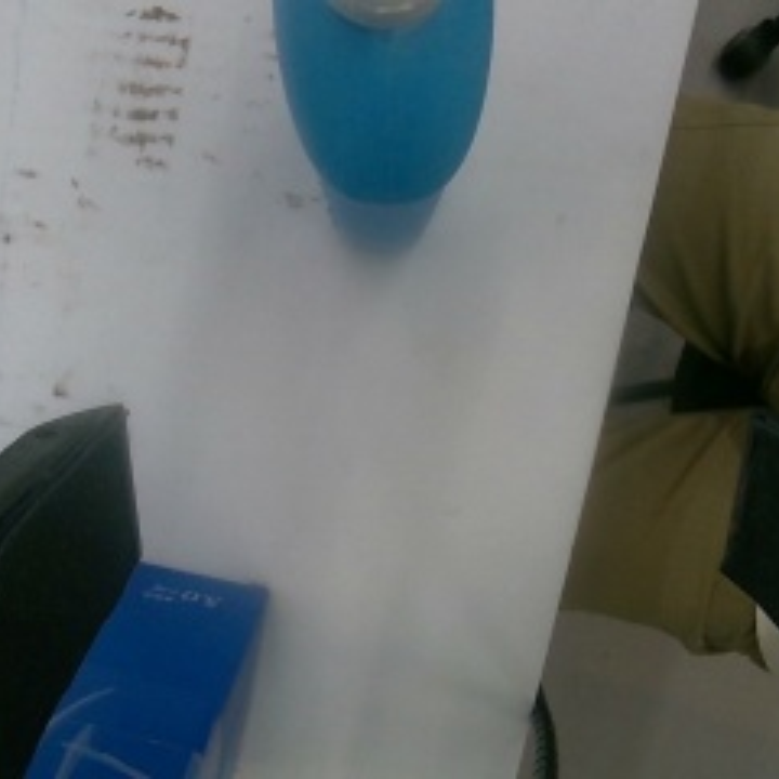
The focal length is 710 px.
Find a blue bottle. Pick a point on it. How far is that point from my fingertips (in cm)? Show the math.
Where the fingertips would meet: pixel (421, 436), depth ≈ 11.4 cm
Blue bottle: pixel (381, 56), depth ≈ 15.3 cm
Forward = object depth - fingertip depth = 15.3 - 11.4 = 3.9 cm
Right of the fingertips ≈ -0.5 cm
Down from the fingertips ≈ -8.0 cm
Distance = sqrt(forward^2 + right^2 + down^2) = sqrt(3.9^2 + (-0.5)^2 + (-8.0)^2) = 8.9 cm
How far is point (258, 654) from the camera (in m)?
0.348
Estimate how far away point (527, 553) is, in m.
0.342
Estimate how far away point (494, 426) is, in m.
0.336
